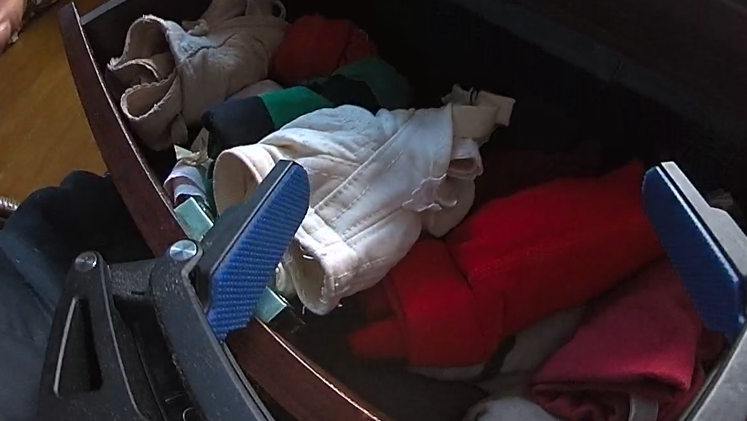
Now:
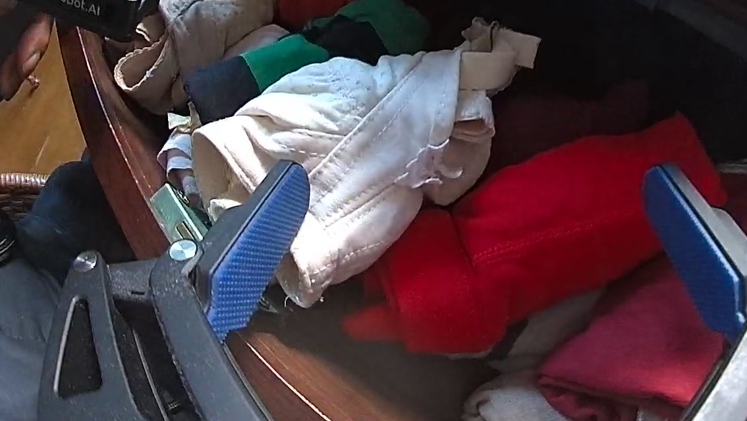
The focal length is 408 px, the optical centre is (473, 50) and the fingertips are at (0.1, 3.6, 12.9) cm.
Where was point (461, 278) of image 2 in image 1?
[460, 291]
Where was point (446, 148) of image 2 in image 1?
[443, 182]
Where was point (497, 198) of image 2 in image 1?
[486, 224]
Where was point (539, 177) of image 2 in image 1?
[522, 207]
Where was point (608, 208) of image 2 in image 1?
[583, 231]
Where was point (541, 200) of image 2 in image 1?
[526, 225]
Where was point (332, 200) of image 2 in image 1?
[351, 216]
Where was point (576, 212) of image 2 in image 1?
[556, 234]
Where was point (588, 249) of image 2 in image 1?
[568, 266]
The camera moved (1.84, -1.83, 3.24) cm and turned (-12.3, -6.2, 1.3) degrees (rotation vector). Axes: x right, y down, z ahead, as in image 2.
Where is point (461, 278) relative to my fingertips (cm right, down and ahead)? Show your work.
Same point in image 1: (460, 291)
Lens distortion: large, but it has little effect on this depth
With the camera's turn undone = (460, 291) rotated by (12.3, 6.2, -1.3) degrees = (508, 185)
Shift in y = 185 − 278 = -93 px
Pixels from centre = 185 − 50 = 135 px
Depth = (focal length × move down − pixels from centre × move ahead) ÷ shift = (408 × (-1.83) − 135 × 3.24) ÷ (-93) = (-746.64 − 437.4) ÷ (-93) = -1184.04 ÷ (-93) = 12.7 cm
Right of the camera ≈ -0.4 cm
Down from the camera ≈ 8.0 cm
Offset = (right, down, depth) − fingertips = (-0.4, 8.0, 12.7) − (0.1, 3.6, 12.9) = (-0.5, 4.4, -0.2) cm
Would the fingertips close on that exact spot? no
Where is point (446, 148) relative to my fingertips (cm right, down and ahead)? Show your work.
Same point in image 1: (443, 182)
Lens distortion: small
With the camera's turn undone = (443, 182) rotated by (12.3, 6.2, -1.3) degrees = (490, 90)
Shift in y = 90 − 148 = -58 px
Pixels from centre = 90 − 50 = 40 px
Depth = (focal length × move down − pixels from centre × move ahead) ÷ shift = (408 × (-1.83) − 40 × 3.24) ÷ (-58) = (-746.64 − 129.6) ÷ (-58) = -876.24 ÷ (-58) = 15.1 cm
Right of the camera = (x − centre x) × depth ÷ focal length = (446 − 473) × 15.1 ÷ 408 = -1.0 cm
Down from the camera = (y − centre y) × depth ÷ focal length = (148 − 50) × 15.1 ÷ 408 = 3.6 cm
Offset = (right, down, depth) − fingertips = (-1.0, 3.6, 15.1) − (0.1, 3.6, 12.9) = (-1.1, 0.0, 2.2) cm
Would the fingertips close on that exact spot? no
